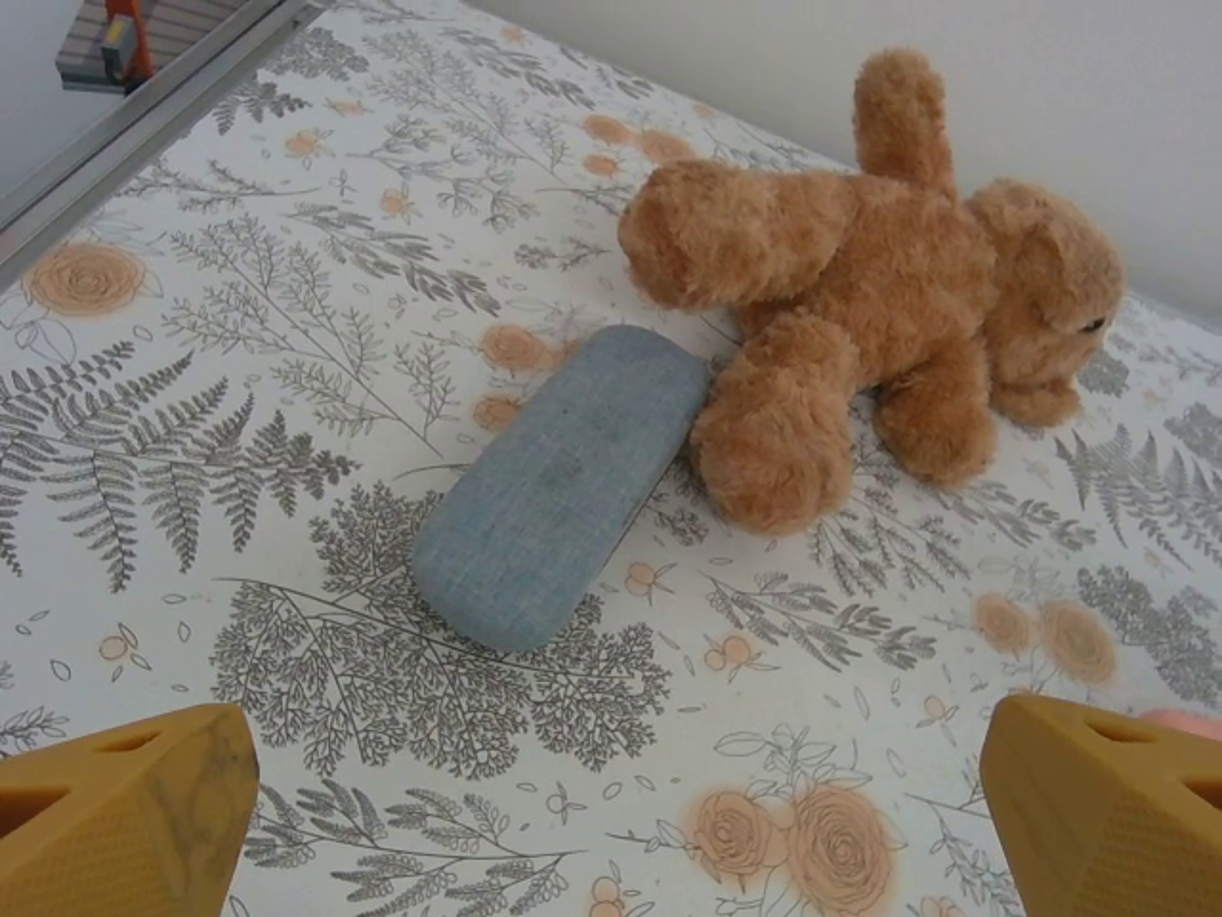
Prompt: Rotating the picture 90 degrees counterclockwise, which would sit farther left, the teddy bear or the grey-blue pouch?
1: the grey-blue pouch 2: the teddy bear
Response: 2

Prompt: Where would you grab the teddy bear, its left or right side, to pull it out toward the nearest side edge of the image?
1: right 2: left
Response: 1

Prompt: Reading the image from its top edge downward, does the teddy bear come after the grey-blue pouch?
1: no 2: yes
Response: 1

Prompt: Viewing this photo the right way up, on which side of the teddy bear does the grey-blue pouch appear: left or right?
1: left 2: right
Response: 1

